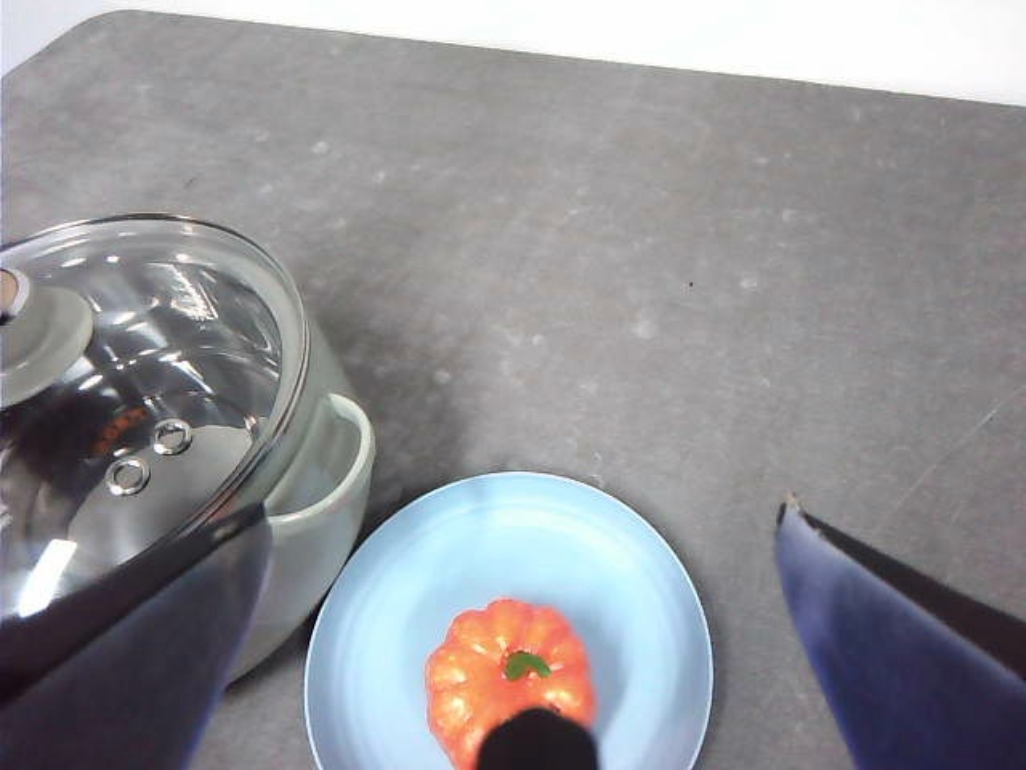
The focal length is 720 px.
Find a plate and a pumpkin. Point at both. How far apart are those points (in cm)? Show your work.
Plate: pixel (624, 560), depth ≈ 39.6 cm
Pumpkin: pixel (508, 684), depth ≈ 31.4 cm
Gap across the image ≈ 7.0 cm
Depth gap = 39.6 − 31.4 = 8.2 cm
Total distance = √(gap across the image² + depth gap²) = √(7.0² + 8.2²) = 10.8 cm
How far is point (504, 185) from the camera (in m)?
0.62
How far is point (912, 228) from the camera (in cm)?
54.5
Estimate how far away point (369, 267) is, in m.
0.57
